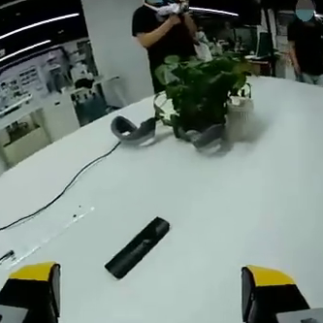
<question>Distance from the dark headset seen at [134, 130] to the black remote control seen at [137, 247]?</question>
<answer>About 0.417 metres.</answer>
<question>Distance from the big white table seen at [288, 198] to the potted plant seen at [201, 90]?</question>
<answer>About 0.379 metres.</answer>
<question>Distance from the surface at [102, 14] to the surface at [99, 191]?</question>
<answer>About 3.187 metres.</answer>
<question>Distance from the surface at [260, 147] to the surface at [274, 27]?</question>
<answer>About 5.965 metres.</answer>
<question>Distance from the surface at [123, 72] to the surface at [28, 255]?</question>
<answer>About 2.943 metres.</answer>
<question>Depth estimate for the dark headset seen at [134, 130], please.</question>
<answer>About 0.676 metres.</answer>
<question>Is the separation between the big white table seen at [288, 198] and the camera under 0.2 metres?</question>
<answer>No.</answer>
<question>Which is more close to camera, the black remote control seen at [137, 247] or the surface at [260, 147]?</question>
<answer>The black remote control seen at [137, 247].</answer>
